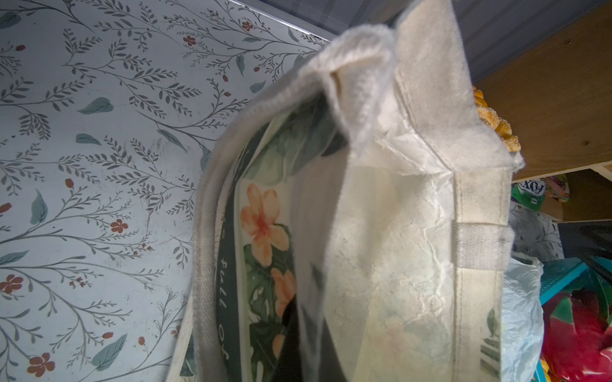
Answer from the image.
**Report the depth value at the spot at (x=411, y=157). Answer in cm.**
18cm

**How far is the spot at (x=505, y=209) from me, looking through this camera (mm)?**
179mm

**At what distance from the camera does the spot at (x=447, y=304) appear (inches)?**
8in

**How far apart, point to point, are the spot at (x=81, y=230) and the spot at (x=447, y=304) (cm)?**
37cm

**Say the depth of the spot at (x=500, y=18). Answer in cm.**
39cm

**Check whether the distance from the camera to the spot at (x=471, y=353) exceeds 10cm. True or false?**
true

